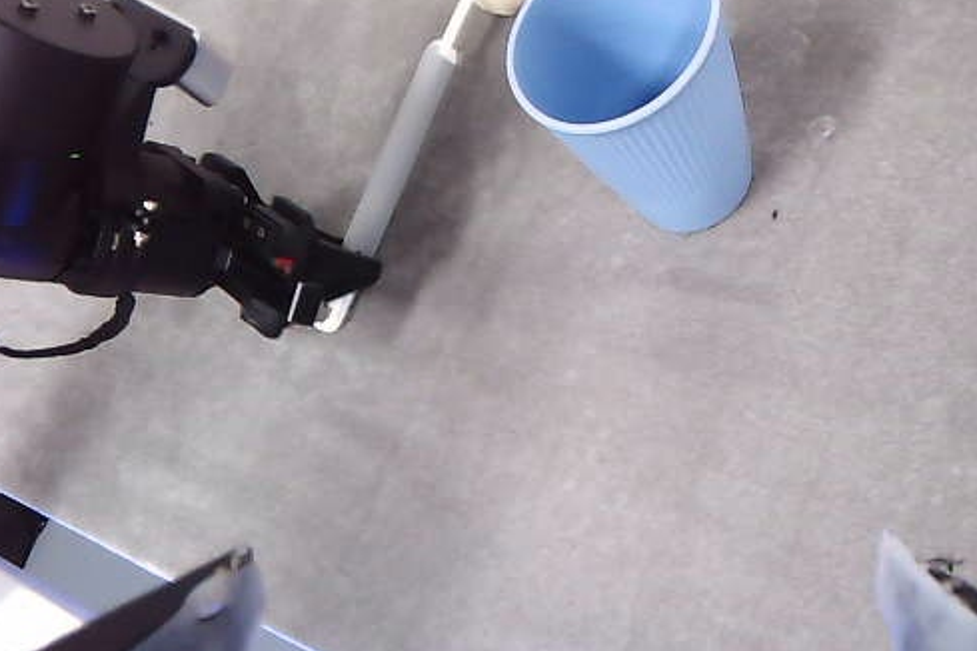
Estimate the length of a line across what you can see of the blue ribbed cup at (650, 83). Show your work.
Real size ≈ 7.6 cm
Endpoints: (526, 109), (733, 67)
Size in the image = √((733 − 526)² + (109 − 67)²) = 211 px
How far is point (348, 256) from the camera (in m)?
0.435
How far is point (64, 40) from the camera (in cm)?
29.3
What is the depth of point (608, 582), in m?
0.376
